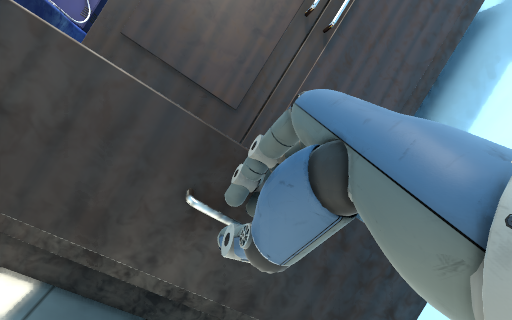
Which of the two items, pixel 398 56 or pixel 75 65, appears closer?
pixel 75 65

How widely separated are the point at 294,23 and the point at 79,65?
1.593 ft

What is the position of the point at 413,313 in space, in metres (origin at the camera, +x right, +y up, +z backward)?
(0.277, -0.269, -0.422)

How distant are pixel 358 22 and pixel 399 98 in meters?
0.23

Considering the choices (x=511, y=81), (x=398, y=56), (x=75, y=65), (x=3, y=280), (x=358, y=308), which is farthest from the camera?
(x=511, y=81)

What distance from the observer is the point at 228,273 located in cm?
33.3

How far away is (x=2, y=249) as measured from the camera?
524mm

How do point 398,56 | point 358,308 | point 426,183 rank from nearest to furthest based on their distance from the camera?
point 426,183, point 358,308, point 398,56

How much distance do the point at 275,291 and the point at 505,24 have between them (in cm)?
121.8

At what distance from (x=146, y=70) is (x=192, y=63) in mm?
100

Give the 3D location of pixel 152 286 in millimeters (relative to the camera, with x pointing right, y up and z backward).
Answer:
(-253, -309, -588)

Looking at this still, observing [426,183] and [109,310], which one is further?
[109,310]

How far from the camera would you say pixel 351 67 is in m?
0.63

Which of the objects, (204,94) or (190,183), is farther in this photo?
(204,94)

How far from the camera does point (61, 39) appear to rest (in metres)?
0.26

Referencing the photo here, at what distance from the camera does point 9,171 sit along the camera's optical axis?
260 mm

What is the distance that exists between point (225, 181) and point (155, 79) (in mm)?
348

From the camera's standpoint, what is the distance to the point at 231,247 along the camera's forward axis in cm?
19.9

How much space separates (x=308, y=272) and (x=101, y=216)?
29.3cm

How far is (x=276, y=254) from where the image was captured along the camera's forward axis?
14.3cm

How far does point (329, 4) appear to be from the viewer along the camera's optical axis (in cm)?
59.6

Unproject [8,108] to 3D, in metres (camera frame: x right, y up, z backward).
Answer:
(-0.260, 0.054, -0.253)

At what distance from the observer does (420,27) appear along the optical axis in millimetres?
656
